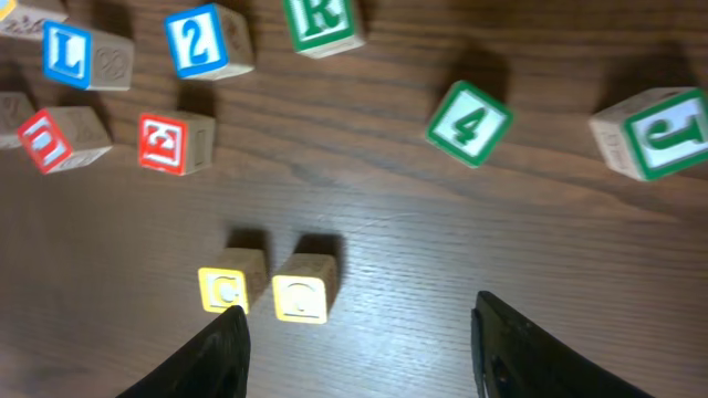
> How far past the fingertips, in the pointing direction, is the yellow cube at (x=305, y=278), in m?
~0.092 meters
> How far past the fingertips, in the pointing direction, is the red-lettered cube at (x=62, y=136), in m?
~0.132 meters
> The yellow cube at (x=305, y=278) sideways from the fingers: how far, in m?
left: 0.025 meters
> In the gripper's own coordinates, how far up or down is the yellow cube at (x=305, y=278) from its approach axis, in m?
down: 0.053 meters
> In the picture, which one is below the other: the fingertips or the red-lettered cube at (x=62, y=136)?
the fingertips
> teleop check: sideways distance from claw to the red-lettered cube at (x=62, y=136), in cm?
left: 17.0 centimeters
